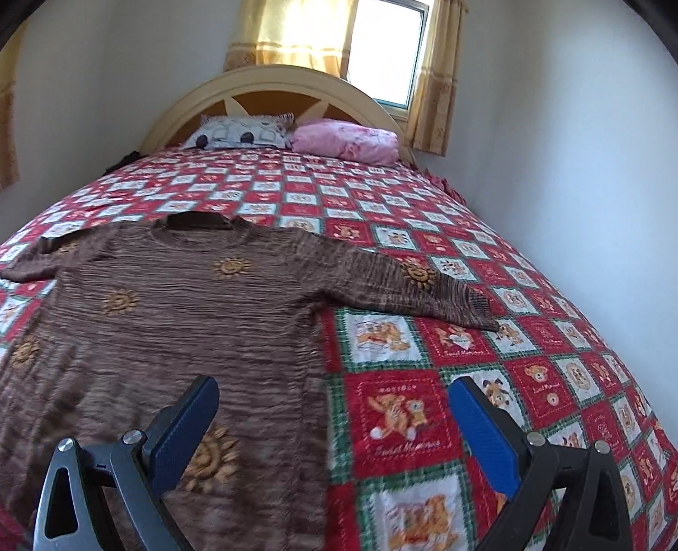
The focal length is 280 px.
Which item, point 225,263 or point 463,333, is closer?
point 463,333

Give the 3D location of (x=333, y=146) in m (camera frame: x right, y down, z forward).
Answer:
(-0.026, -0.655, 1.296)

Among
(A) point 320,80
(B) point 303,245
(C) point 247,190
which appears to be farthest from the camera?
(A) point 320,80

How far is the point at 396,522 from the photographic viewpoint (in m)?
0.130

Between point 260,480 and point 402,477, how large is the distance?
102 mm

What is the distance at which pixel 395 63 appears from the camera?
1.488 metres

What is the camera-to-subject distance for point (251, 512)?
0.121 meters

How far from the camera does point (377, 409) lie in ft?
0.673

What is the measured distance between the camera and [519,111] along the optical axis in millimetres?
1410

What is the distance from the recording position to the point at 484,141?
1.772m

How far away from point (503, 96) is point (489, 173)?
685 millimetres

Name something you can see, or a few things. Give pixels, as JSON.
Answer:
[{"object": "window", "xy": [389, 50]}]

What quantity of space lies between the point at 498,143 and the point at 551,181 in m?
0.655

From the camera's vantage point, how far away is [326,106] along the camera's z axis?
1.521 meters

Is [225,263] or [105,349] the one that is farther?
[225,263]

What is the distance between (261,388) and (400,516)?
5.81 inches

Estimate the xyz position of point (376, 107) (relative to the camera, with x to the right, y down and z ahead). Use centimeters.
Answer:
(24.4, -108.3, 153.5)

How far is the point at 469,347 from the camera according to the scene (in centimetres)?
28.8
